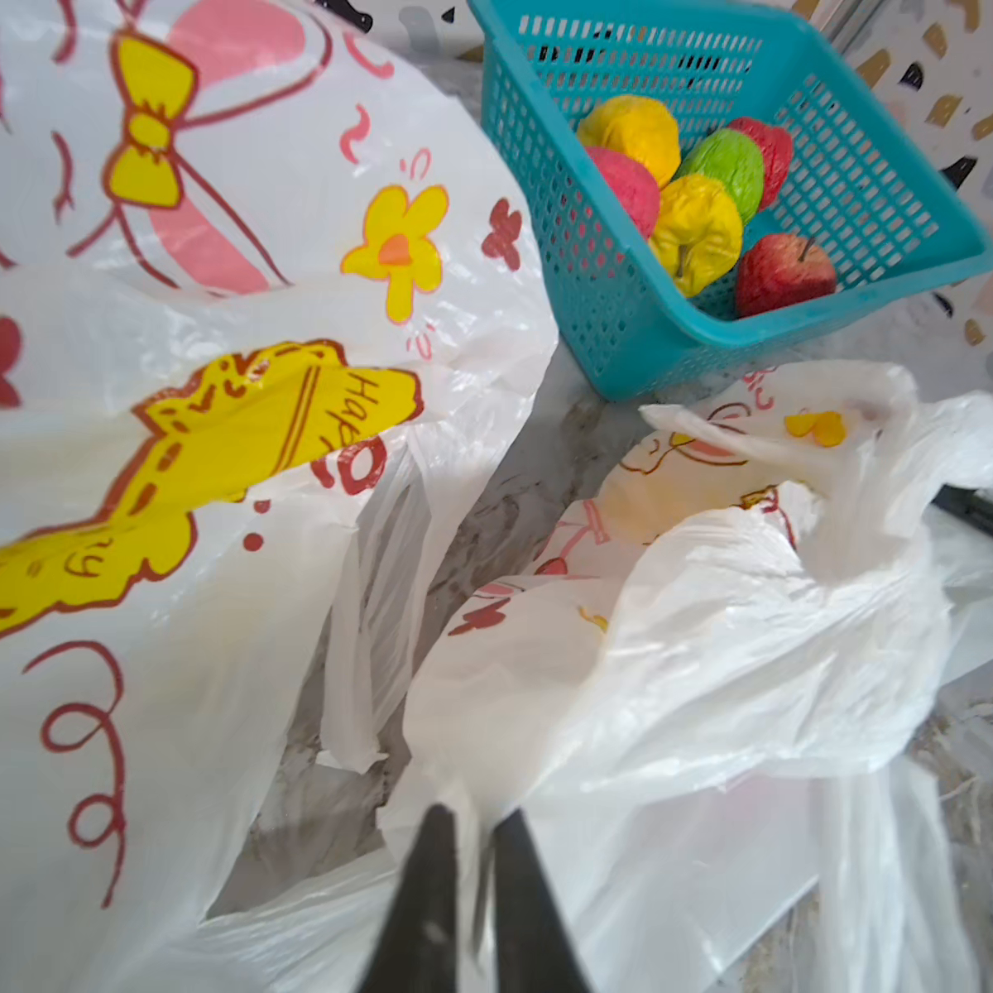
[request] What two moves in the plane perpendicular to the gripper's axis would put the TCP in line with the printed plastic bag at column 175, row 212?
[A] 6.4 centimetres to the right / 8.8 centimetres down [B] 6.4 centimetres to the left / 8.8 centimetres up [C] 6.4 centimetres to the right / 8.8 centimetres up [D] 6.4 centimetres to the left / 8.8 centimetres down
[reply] B
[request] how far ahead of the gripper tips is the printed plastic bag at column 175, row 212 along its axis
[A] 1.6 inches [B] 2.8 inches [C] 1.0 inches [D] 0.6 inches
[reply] B
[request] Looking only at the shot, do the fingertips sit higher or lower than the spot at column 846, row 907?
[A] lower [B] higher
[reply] B
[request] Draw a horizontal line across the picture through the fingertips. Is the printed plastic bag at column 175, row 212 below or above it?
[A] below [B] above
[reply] B
